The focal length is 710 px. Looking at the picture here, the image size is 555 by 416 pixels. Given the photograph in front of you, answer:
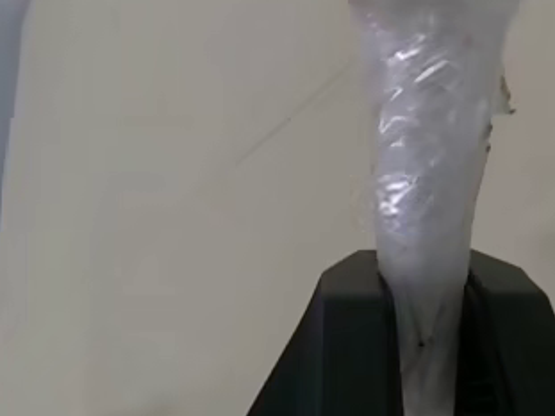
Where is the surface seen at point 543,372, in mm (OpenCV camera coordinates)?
(26, 16, 66)

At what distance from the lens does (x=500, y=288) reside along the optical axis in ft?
0.252

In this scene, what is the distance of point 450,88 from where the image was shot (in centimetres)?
7.1

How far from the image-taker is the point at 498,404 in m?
0.065

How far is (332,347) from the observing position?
0.068m

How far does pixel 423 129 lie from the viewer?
0.237 ft

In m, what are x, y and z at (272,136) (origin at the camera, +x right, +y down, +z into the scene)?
(-0.001, -0.025, 0.243)

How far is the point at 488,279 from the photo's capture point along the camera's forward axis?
0.079 m

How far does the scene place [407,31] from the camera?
0.237ft

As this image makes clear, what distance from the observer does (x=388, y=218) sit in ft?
0.251

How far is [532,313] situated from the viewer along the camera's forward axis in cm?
7.3
